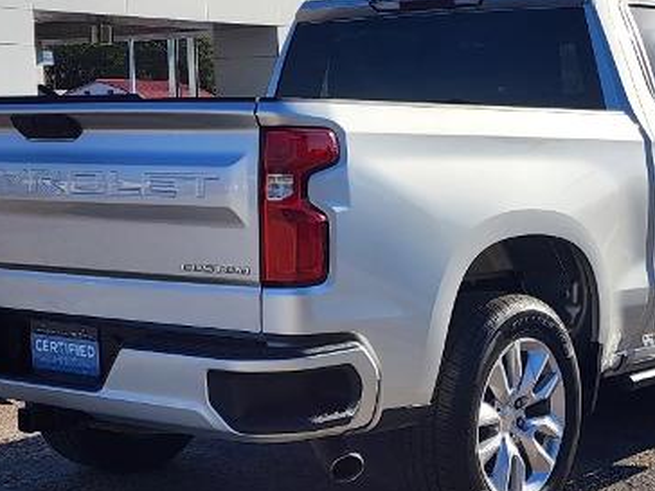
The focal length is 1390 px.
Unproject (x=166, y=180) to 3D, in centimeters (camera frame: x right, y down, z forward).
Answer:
(-49, -20, 431)

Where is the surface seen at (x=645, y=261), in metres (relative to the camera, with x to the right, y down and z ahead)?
(1.28, 0.06, 5.57)

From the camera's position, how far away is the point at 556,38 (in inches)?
234

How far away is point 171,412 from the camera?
4.28 m

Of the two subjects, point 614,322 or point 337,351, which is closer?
point 337,351

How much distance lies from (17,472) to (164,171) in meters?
2.31

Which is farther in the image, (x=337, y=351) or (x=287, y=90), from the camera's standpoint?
(x=287, y=90)

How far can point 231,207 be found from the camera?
164 inches

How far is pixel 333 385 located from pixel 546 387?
3.72 ft

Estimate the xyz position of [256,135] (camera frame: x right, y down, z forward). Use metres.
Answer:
(-0.21, -0.33, 4.16)

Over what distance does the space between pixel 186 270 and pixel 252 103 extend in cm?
56

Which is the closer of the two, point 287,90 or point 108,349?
point 108,349

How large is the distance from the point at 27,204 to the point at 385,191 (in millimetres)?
1246

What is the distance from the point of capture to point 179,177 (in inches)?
168

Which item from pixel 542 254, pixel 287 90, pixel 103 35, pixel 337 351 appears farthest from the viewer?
pixel 103 35

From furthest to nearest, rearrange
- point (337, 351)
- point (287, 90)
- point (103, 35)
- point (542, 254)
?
point (103, 35)
point (287, 90)
point (542, 254)
point (337, 351)

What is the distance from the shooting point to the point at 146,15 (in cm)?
2894

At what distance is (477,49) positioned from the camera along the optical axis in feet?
20.0

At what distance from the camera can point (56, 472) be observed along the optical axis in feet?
20.0

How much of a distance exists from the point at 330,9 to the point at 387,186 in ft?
7.90

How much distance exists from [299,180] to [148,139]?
55 centimetres

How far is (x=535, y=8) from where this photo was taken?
6009 mm

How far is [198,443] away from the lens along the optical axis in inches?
258
